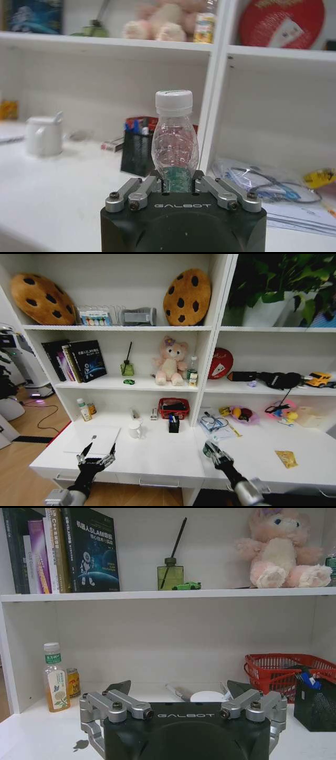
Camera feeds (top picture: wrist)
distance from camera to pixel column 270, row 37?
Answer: Roughly 23.0 inches.
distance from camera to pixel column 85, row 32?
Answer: Roughly 32.6 inches.
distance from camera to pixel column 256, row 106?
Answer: Roughly 27.0 inches.
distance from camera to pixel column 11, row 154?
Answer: Roughly 21.1 inches.
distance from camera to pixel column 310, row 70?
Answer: Roughly 20.8 inches.
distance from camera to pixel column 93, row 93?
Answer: Roughly 35.3 inches.
